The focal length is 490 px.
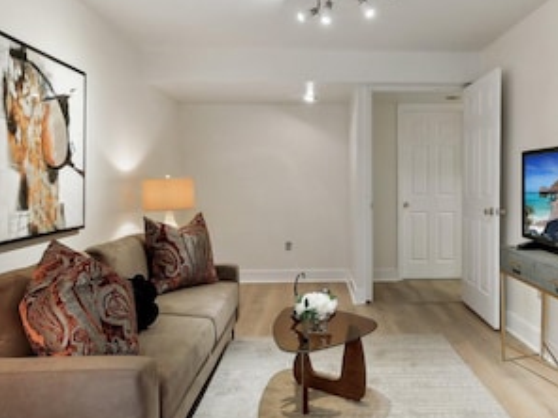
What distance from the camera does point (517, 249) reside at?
2915 mm

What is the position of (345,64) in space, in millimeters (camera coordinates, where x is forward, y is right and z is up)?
(4401, 630, 1324)

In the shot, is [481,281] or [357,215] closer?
[481,281]

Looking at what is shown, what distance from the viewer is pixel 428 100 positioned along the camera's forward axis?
18.4 feet

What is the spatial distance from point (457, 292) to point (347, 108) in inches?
95.1

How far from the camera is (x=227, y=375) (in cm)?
314

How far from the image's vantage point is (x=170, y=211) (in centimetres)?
435

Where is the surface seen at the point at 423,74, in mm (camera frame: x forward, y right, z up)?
(4403, 1353, 1257)

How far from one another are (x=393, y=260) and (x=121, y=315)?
427 centimetres

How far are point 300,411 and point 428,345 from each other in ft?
4.38

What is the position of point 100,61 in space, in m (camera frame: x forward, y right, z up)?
(3.65, -1.25, 1.07)

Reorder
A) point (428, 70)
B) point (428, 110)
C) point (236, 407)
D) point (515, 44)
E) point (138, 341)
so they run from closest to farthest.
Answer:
1. point (138, 341)
2. point (236, 407)
3. point (515, 44)
4. point (428, 70)
5. point (428, 110)

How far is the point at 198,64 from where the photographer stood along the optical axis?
4.49m

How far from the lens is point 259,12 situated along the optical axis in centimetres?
343

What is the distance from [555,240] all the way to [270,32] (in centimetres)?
260

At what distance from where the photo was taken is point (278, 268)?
5892 millimetres

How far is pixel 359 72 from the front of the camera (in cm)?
440

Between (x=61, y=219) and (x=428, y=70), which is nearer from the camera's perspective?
(x=61, y=219)

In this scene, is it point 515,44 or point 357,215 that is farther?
point 357,215

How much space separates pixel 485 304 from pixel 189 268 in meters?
2.39

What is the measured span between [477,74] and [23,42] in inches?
141

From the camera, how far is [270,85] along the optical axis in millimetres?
4619

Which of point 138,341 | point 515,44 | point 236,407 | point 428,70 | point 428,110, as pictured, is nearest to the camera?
point 138,341
